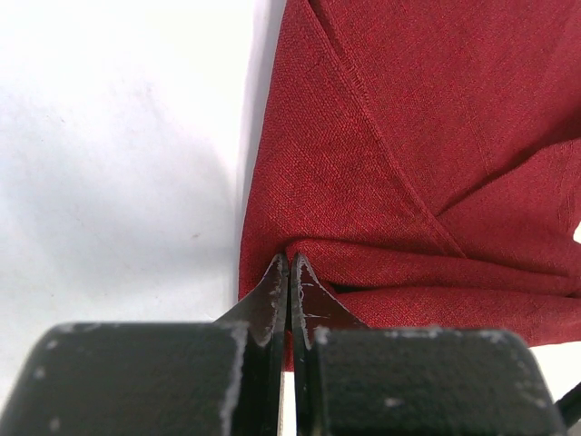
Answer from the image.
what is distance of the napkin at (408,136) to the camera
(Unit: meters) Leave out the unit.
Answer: 0.172
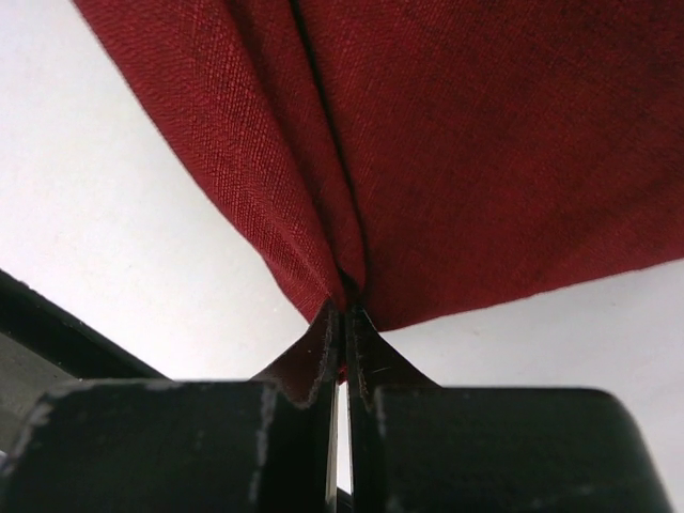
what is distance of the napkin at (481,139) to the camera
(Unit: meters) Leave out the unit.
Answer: 0.133
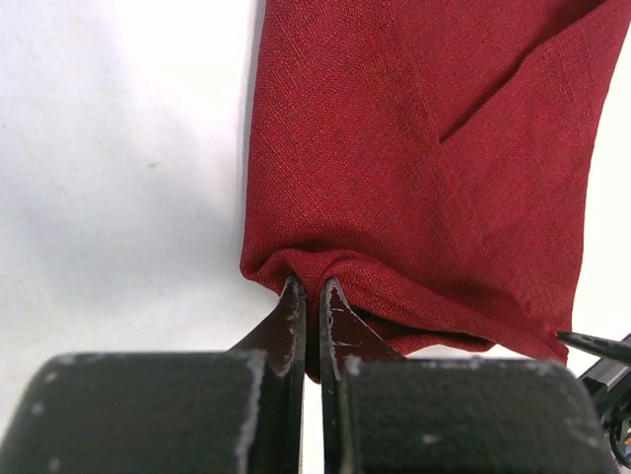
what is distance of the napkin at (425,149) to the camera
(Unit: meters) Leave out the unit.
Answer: 0.183
